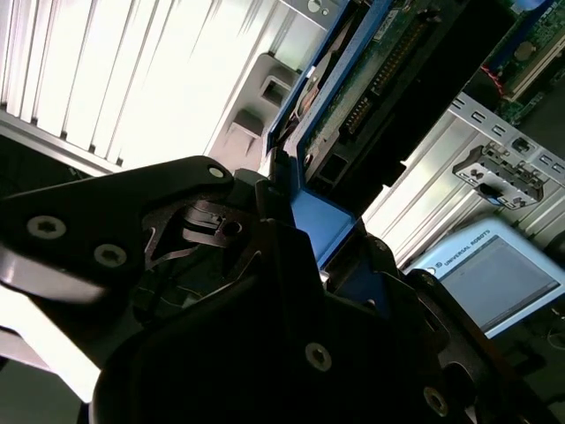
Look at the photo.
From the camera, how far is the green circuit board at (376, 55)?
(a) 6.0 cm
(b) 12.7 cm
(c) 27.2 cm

(b) 12.7 cm

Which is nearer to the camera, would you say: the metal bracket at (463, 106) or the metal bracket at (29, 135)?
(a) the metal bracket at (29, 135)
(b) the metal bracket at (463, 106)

(b) the metal bracket at (463, 106)

